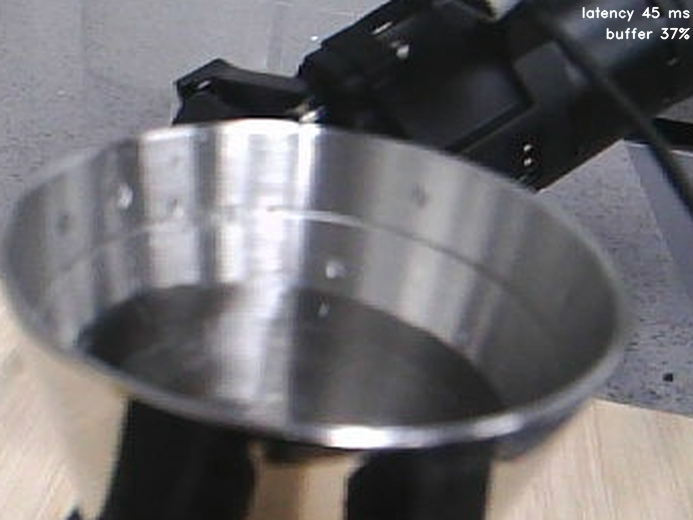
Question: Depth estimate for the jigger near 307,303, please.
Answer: 10.4 centimeters

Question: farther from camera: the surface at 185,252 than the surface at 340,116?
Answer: nope

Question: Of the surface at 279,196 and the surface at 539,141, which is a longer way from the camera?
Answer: the surface at 539,141

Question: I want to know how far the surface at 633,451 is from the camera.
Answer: 30.0 centimeters

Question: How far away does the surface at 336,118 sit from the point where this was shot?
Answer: 26.6 centimeters

